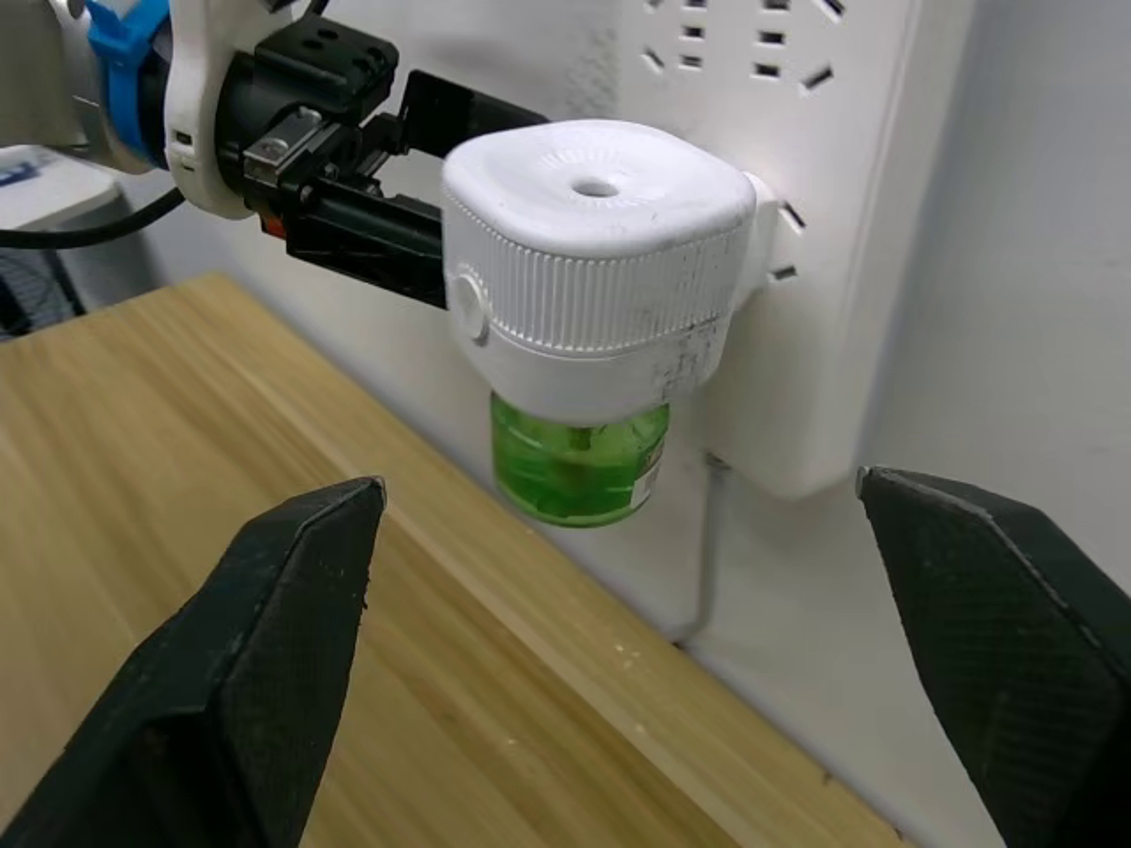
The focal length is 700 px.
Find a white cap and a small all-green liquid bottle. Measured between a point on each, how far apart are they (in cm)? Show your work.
White cap: pixel (598, 234), depth ≈ 11.8 cm
Small all-green liquid bottle: pixel (568, 476), depth ≈ 16.5 cm
Difference across the image ≈ 4.5 cm
Depth difference = 16.5 - 11.8 = 4.7 cm
Straight-line distance = √(difference across the image² + depth difference²) = √(4.5² + 4.7²) = 6.5 cm
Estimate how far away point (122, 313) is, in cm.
53.5
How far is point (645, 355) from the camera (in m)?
0.138
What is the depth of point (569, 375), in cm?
13.5
